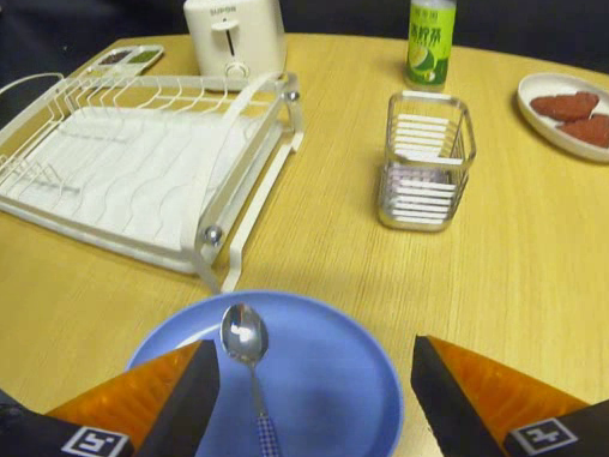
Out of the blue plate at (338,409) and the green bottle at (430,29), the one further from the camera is the green bottle.
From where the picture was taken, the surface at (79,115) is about 52.4 centimeters away.
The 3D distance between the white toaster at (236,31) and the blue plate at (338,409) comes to 49.4 centimeters.
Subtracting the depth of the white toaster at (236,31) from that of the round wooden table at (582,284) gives -16.0 centimeters.
